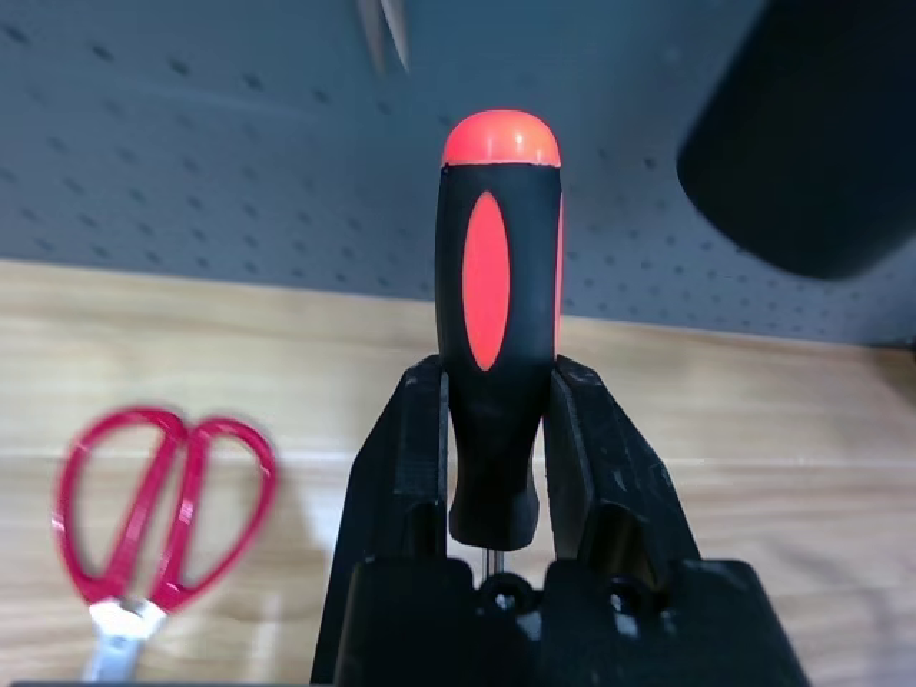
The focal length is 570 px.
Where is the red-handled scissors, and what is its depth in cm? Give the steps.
Pixel: (135, 531)
Opposite edges: (66, 461), (205, 587)
Size in pixels = √((205 − 66)² + (587 − 461)²) = 188 px
Actual size ≈ 8.5 cm
Distance = focal length × actual size / size in pixels = 570 × 8.5 / 188 = 25.8 cm
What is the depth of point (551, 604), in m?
0.06
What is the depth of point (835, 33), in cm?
11.0
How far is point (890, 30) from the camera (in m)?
0.10
